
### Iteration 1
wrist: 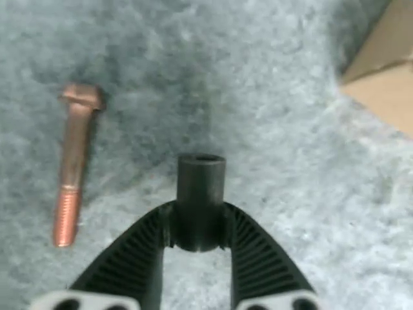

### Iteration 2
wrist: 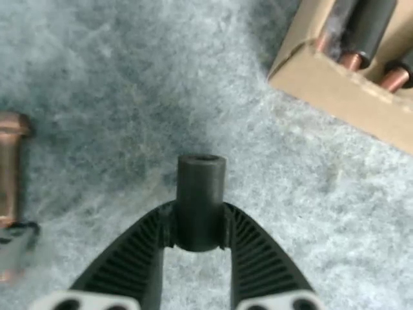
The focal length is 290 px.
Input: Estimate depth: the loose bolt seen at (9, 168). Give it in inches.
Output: 4.9 in.
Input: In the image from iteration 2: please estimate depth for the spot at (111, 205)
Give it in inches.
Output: 5.4 in.
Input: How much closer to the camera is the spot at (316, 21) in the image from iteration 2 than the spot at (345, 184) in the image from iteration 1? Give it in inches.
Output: 1.9 in.
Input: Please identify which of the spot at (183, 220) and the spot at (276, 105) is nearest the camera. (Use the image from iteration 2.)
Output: The spot at (183, 220).
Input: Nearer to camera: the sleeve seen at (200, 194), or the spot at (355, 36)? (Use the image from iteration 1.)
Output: The sleeve seen at (200, 194).
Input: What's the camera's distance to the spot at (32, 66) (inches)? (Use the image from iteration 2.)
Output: 5.3 in.
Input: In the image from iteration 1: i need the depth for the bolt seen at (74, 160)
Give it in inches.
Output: 5.0 in.
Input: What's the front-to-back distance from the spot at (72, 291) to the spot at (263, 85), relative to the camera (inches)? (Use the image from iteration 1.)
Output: 2.7 in.
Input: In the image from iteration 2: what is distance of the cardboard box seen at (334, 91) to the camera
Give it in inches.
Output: 4.7 in.
